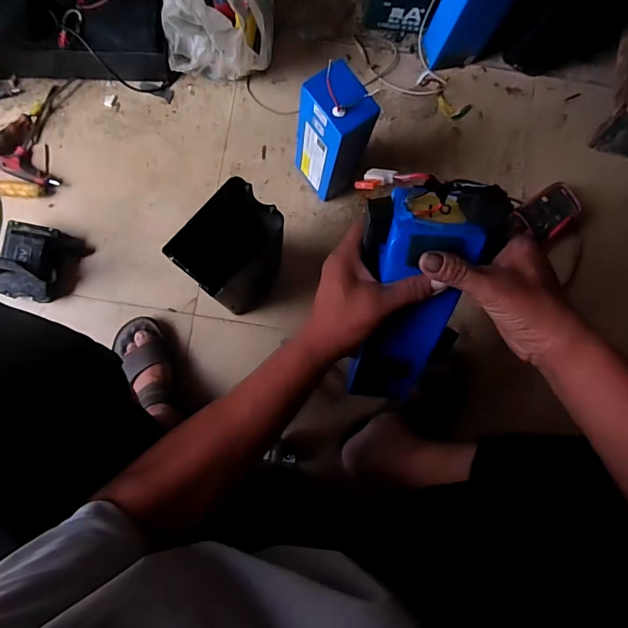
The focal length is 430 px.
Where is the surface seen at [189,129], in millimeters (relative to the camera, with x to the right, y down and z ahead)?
(-251, -370, 838)

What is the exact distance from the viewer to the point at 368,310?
15.50 inches

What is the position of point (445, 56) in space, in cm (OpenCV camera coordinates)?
(25.6, -50.7, 85.5)

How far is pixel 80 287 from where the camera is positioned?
0.79m

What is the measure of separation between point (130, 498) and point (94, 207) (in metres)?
0.65

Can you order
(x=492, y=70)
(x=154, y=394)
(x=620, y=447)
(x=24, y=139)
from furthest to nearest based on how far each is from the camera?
(x=492, y=70) → (x=24, y=139) → (x=154, y=394) → (x=620, y=447)

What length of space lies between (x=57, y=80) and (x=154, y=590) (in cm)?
97.0

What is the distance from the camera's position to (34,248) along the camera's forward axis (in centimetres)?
71.4

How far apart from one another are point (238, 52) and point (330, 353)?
0.55 metres

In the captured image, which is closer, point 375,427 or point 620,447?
point 620,447

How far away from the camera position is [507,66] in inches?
35.67

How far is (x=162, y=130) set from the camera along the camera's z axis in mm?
835

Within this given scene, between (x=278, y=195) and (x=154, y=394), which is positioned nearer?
(x=154, y=394)

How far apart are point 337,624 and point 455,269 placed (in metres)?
0.26

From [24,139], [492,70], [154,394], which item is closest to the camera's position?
[154,394]

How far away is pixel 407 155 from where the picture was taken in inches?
34.71

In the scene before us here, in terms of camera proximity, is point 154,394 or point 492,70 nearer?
point 154,394

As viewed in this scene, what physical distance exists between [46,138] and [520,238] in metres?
0.87

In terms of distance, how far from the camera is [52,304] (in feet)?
2.52

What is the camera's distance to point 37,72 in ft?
2.63

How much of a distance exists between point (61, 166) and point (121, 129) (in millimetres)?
138

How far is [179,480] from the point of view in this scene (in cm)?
34.8

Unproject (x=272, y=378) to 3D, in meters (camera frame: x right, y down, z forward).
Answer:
(-0.038, 0.058, 0.385)
